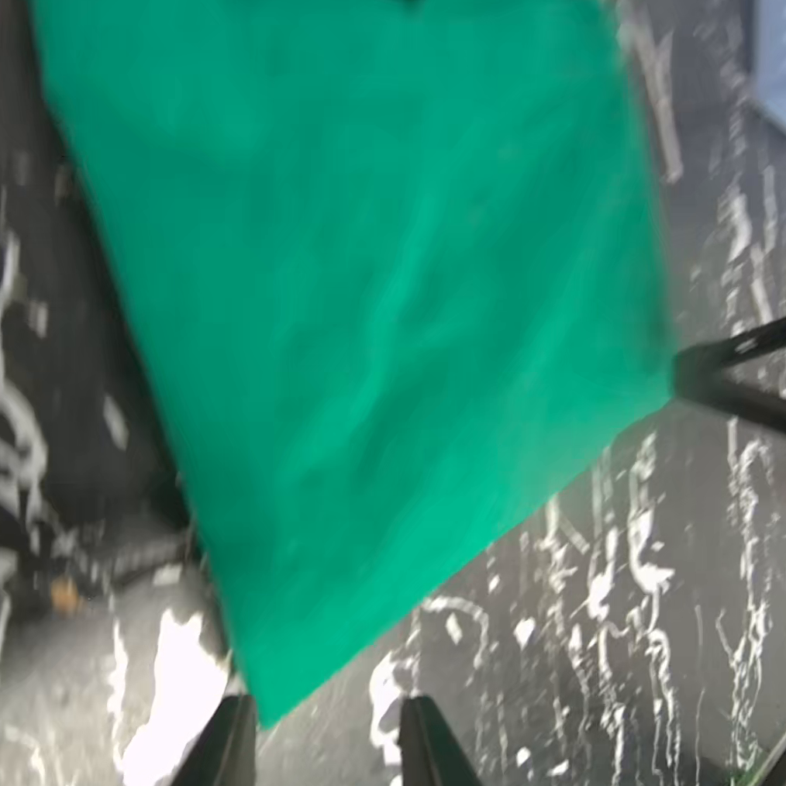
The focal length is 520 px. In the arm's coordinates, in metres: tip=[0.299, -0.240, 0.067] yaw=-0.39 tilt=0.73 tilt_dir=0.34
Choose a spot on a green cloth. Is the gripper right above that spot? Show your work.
Green cloth: pixel (367, 180)
Where the gripper would land: (224, 628)
Gap right in the image: about 0.033 m
Gap up in the image: about 0.113 m
Image right, in the arm's axes = (cos(yaw), sin(yaw)) = (cos(-0.39), sin(-0.39)) = (0.925, -0.380)
Image up, in the arm's axes = (-sin(yaw), cos(yaw)) = (0.380, 0.925)
Move = gap right * image right + gap up * image up = 0.033 * (0.925, -0.380) + 0.113 * (0.380, 0.925) = (0.073, 0.092) m
New position = tip + move = (0.299, -0.240) + (0.073, 0.092) = (0.372, -0.148) m
Length of the move = sqrt(0.073^2 + 0.092^2) = 0.117 m
Lined up (within 0.02 m)? 0.117 >= 0.02, so no
